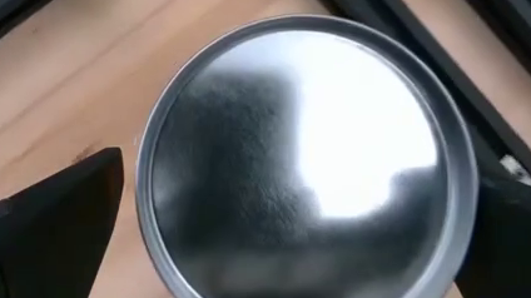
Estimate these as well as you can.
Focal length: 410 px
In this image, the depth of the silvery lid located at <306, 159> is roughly 0.09 metres.
